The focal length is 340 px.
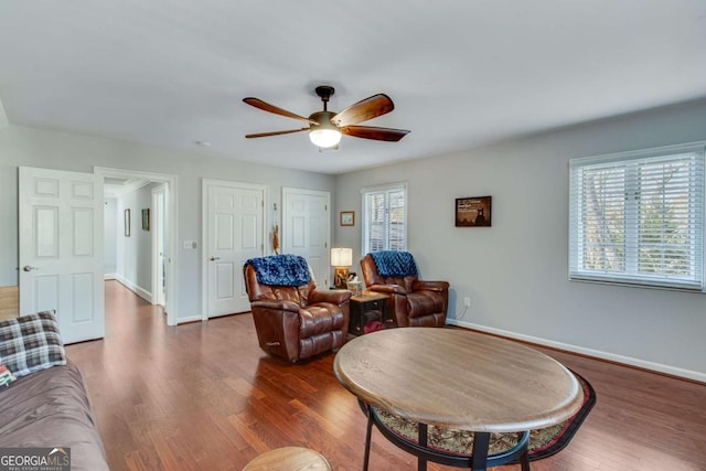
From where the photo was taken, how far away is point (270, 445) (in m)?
1.97

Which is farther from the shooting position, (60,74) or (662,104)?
(662,104)

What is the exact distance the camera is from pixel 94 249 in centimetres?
384

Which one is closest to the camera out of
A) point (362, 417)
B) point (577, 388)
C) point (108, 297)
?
point (577, 388)

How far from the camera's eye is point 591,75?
233 cm

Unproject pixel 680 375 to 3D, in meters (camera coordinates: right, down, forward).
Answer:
(2.79, 1.20, 2.89)

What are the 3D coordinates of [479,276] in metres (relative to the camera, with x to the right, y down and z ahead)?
(1.60, 0.52, 4.29)

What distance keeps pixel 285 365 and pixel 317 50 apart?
2.63m

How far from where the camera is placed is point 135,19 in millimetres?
1736

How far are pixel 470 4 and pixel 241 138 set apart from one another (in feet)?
9.58

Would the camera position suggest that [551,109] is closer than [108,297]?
Yes

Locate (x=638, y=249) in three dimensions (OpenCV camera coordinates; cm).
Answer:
(261, 13, 310)

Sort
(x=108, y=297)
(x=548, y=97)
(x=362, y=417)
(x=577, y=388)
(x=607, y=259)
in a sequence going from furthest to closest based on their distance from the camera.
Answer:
(x=108, y=297) → (x=607, y=259) → (x=548, y=97) → (x=362, y=417) → (x=577, y=388)

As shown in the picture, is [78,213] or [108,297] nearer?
[78,213]

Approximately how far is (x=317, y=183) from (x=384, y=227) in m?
1.54

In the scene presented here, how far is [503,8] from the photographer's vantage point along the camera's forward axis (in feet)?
5.43

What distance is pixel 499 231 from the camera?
4.10m

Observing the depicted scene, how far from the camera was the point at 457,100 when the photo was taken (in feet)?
9.14

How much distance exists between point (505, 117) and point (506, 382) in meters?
2.60

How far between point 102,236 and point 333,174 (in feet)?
12.1

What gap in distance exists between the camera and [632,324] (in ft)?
10.3

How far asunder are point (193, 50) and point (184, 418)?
234 centimetres

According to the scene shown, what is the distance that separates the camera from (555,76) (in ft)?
7.70
